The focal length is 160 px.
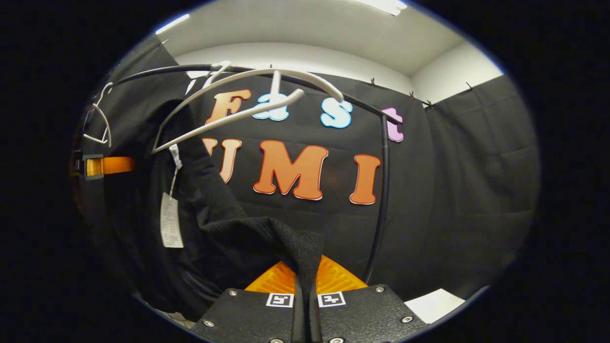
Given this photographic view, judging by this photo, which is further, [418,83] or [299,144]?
[418,83]

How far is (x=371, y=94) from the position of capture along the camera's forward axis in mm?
884

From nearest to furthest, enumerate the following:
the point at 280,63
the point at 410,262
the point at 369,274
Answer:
the point at 369,274 < the point at 410,262 < the point at 280,63

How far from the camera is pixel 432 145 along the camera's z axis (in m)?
0.839

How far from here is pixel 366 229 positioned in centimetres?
78.7

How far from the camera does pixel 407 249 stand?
75.5cm

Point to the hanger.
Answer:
[240, 101]

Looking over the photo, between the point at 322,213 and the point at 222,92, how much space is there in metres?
1.125

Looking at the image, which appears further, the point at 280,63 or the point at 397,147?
the point at 280,63

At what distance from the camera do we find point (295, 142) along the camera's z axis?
2.900 ft

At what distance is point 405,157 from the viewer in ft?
2.722

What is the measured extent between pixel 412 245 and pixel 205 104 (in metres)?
1.768

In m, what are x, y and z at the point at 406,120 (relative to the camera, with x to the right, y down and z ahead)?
(0.687, -0.399, 0.863)

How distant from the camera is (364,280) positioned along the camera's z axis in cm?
28.8

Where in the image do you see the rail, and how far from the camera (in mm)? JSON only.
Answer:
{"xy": [360, 105], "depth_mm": 315}

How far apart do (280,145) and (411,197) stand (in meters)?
0.869

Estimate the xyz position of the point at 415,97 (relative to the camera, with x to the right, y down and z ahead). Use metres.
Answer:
(0.916, -0.710, 0.938)

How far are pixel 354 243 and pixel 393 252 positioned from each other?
0.297 metres

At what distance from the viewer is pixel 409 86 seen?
4.246ft
